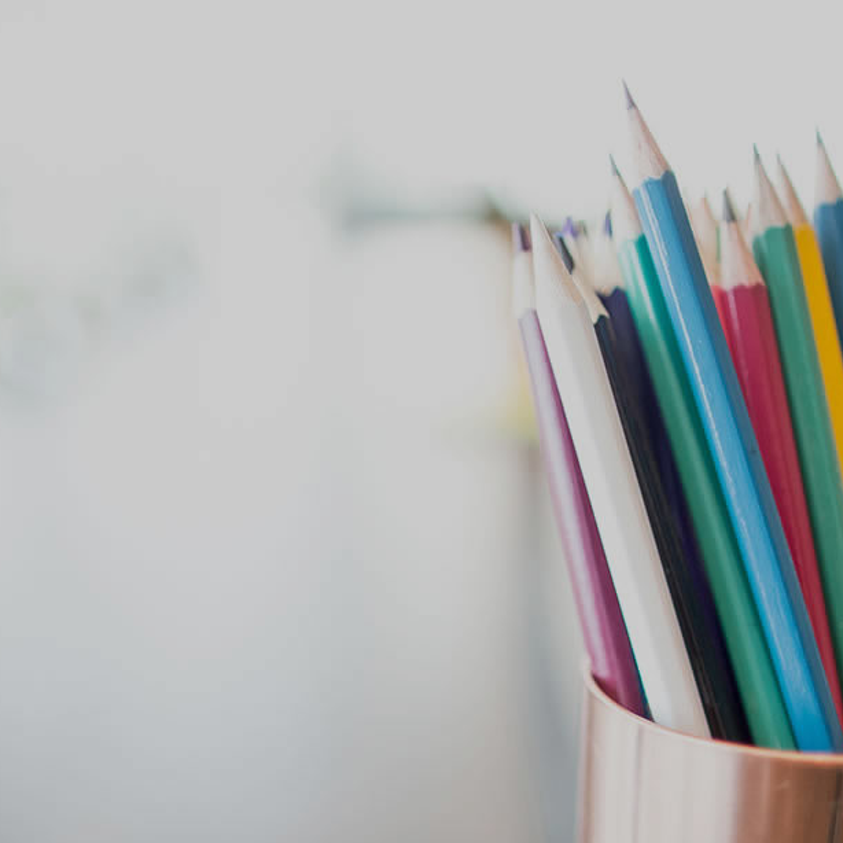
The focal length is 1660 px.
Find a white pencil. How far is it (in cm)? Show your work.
Pixel: (617, 497)
Edge pixels: (536, 220), (684, 732)
Span in the image = √((684 − 536)² + (732 − 220)²) = 533 px
Real span ≈ 7.3 cm
Depth = focal length × real span ÷ span in the image = 1660 × 7.3 ÷ 533 = 22.7 cm
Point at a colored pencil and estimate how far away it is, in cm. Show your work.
Pixel: (725, 438)
Edge pixels: (626, 89), (820, 750)
Span in the image = √((820 − 626)² + (750 − 89)²) = 689 px
Real span ≈ 9.6 cm
Depth = focal length × real span ÷ span in the image = 1660 × 9.6 ÷ 689 = 23.1 cm
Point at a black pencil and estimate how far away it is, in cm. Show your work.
Pixel: (662, 501)
Edge pixels: (571, 239), (735, 742)
Span in the image = √((735 − 571)² + (742 − 239)²) = 529 px
Real span ≈ 7.7 cm
Depth = focal length × real span ÷ span in the image = 1660 × 7.7 ÷ 529 = 24.2 cm
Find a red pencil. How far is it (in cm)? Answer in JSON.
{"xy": [770, 429], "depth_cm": 23.9}
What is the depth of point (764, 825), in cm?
22.3
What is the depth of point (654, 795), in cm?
23.3
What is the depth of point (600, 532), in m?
0.23
